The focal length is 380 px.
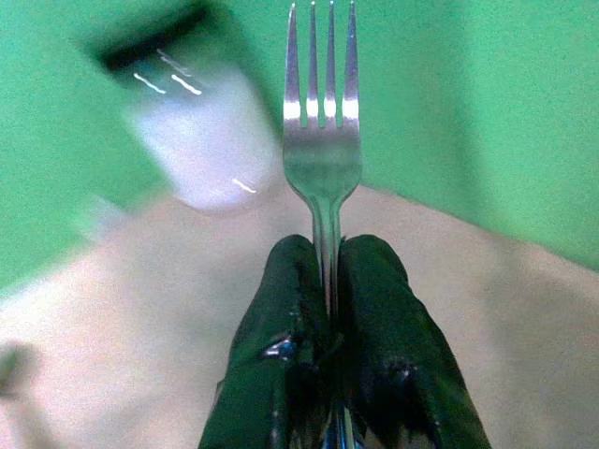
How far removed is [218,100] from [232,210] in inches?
3.83

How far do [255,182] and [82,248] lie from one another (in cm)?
20.3

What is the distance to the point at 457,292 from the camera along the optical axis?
0.203m

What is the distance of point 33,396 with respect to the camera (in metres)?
0.267

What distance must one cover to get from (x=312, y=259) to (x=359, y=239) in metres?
0.014

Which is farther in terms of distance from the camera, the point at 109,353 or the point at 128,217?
the point at 128,217

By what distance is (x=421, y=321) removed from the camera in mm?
66

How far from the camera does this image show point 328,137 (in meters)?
0.112

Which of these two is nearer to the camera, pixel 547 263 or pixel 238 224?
pixel 547 263

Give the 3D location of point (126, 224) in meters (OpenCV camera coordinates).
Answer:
(-0.179, 0.005, 0.393)

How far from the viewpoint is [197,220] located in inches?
13.90

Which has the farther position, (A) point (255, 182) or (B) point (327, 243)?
(A) point (255, 182)

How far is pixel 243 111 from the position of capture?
316mm

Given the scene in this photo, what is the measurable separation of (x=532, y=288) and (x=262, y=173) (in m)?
0.230

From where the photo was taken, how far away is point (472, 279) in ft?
0.672

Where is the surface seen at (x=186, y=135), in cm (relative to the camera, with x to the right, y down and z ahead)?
(-8.8, -6.6, 29.5)

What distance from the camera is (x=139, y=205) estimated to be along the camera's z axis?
408mm
